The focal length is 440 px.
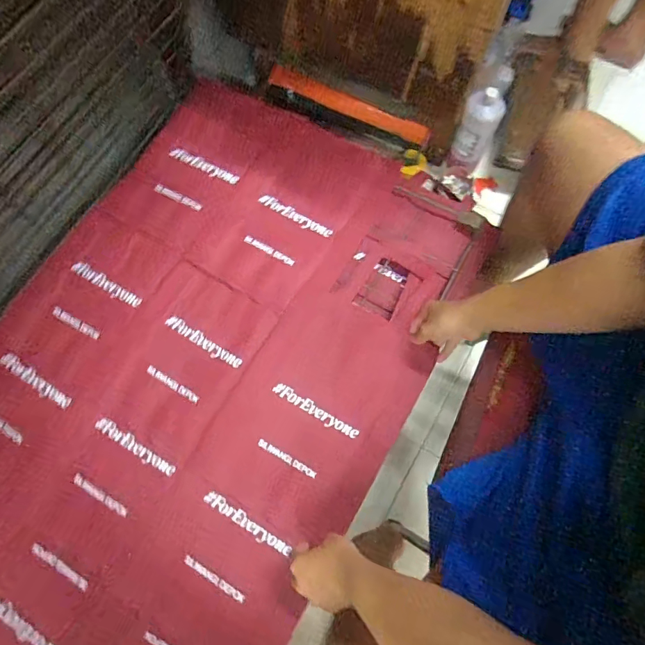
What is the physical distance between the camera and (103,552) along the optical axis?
0.63 metres

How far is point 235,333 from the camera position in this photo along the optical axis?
71.9 centimetres

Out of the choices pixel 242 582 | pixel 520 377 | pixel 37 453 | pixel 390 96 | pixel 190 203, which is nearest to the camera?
pixel 520 377

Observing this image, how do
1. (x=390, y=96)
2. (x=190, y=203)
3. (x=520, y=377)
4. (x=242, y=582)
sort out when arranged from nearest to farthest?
(x=520, y=377)
(x=242, y=582)
(x=190, y=203)
(x=390, y=96)

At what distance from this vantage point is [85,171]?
3.093 feet

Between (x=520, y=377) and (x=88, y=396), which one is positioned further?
(x=88, y=396)

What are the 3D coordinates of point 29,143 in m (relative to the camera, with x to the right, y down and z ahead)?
(-0.561, -0.343, 0.842)

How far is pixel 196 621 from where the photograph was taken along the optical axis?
0.59 meters

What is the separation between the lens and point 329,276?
0.76 metres

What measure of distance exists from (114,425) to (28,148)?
57.1 centimetres

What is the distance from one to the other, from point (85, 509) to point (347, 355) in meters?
0.46

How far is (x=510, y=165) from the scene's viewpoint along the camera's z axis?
42.88 inches

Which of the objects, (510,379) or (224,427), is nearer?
(510,379)

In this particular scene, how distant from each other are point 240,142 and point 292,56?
1.196ft

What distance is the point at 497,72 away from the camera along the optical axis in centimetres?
122.5

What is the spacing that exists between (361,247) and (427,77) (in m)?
0.47

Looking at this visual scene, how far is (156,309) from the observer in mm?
739

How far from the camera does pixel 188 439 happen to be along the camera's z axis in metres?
0.67

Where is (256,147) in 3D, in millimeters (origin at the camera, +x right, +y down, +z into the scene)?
(-126, -331, 832)

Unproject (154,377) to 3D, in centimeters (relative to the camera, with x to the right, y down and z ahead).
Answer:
(-26.9, 8.9, 70.5)

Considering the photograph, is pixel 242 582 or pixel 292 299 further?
pixel 292 299

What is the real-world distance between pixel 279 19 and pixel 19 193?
65.4cm

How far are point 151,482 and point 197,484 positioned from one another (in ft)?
0.23
